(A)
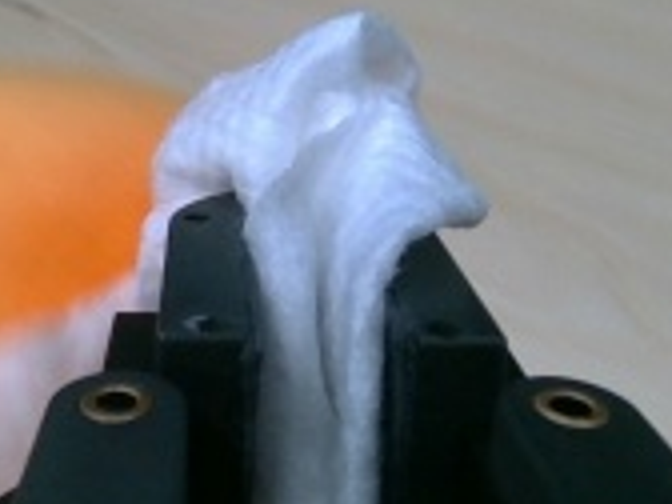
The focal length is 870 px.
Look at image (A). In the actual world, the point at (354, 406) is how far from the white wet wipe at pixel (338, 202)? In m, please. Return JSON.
{"value_m": 0.020}
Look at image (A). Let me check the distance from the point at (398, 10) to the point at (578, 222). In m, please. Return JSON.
{"value_m": 0.127}
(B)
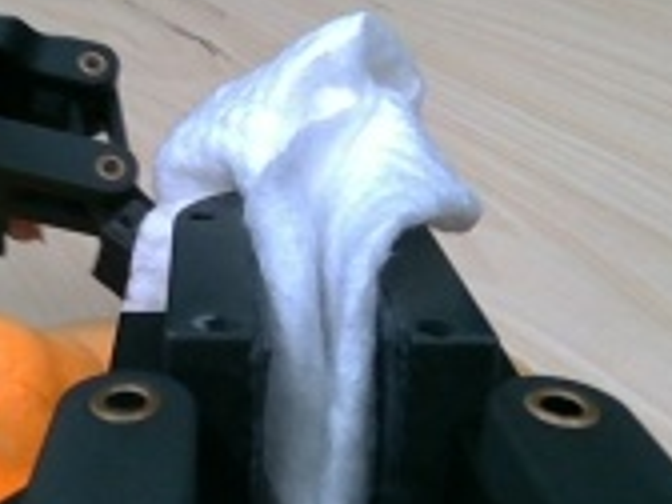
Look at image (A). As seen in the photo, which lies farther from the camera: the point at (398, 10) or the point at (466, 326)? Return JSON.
{"value": "point at (398, 10)"}
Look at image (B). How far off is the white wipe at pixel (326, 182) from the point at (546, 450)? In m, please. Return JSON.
{"value_m": 0.035}
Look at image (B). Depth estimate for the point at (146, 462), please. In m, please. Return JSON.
{"value_m": 0.060}
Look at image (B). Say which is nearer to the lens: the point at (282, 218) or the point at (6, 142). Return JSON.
{"value": "point at (282, 218)"}
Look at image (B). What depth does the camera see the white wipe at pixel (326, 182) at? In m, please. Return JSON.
{"value_m": 0.089}
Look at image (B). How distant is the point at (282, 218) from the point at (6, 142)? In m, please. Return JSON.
{"value_m": 0.075}
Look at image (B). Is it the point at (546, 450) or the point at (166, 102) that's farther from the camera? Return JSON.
{"value": "point at (166, 102)"}
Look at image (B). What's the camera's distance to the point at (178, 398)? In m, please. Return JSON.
{"value_m": 0.067}
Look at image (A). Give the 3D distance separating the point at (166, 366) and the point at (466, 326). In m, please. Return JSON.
{"value_m": 0.026}
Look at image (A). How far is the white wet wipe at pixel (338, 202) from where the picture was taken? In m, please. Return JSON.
{"value_m": 0.088}
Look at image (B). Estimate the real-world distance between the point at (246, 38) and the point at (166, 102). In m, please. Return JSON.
{"value_m": 0.063}
